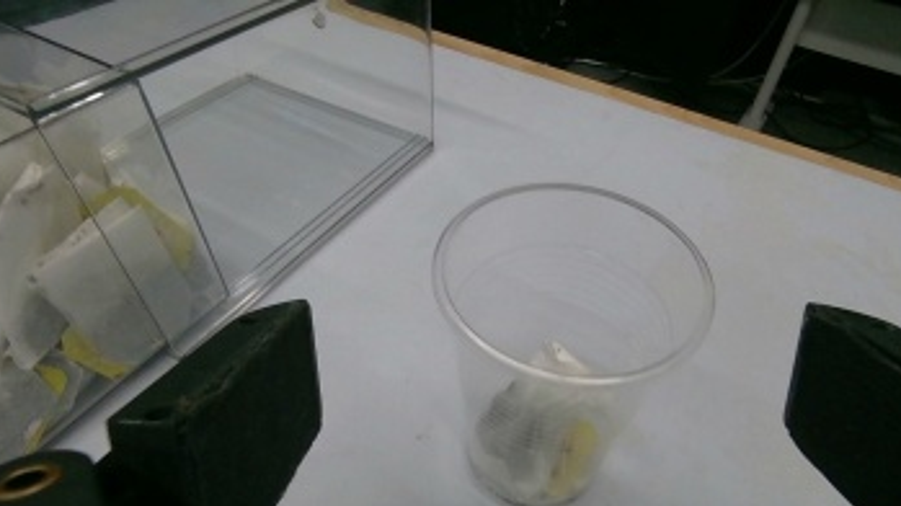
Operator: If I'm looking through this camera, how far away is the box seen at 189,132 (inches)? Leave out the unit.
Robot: 7.3
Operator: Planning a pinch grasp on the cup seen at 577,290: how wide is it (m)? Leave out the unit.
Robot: 0.062
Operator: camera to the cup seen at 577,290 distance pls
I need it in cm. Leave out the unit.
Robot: 18.2
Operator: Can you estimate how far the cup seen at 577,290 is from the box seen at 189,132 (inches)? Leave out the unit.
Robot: 5.5
